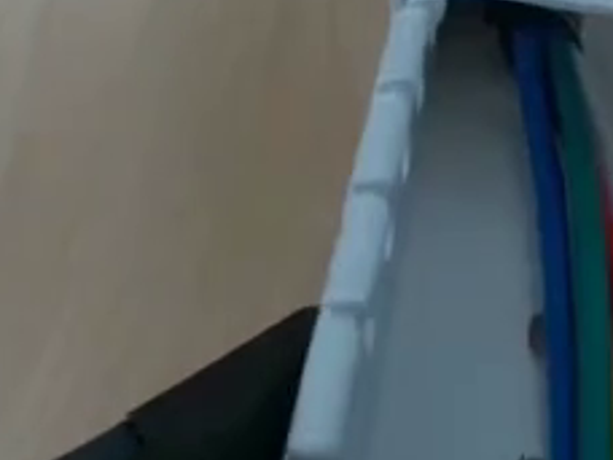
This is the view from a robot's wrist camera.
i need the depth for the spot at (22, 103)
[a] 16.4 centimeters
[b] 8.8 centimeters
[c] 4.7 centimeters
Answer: a
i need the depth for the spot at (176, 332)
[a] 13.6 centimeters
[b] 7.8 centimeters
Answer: a
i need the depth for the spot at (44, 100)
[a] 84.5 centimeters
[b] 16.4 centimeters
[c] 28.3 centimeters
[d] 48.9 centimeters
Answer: b
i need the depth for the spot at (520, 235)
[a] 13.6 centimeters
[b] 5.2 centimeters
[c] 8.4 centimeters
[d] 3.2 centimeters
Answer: a
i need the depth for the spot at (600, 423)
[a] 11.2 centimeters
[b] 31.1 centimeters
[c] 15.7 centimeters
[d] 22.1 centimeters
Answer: a
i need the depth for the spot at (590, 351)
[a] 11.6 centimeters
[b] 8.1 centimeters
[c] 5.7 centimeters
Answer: a
